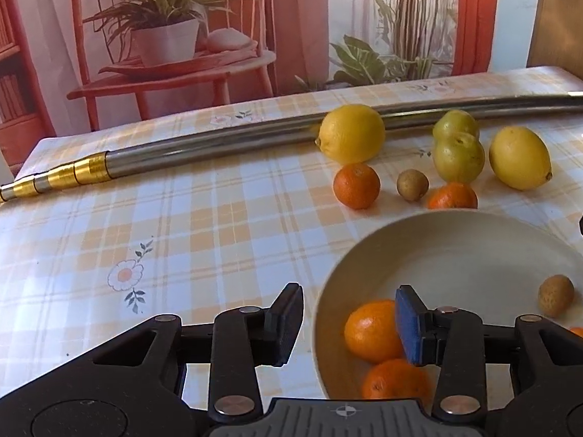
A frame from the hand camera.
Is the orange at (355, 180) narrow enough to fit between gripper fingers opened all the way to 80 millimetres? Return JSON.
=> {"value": true}
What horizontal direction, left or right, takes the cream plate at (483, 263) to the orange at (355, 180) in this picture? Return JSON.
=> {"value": "left"}
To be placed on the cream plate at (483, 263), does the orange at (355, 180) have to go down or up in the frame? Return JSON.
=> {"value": "down"}
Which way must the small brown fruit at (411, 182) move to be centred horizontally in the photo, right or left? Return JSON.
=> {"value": "left"}
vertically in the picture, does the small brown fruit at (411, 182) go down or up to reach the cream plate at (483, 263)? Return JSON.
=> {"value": "down"}
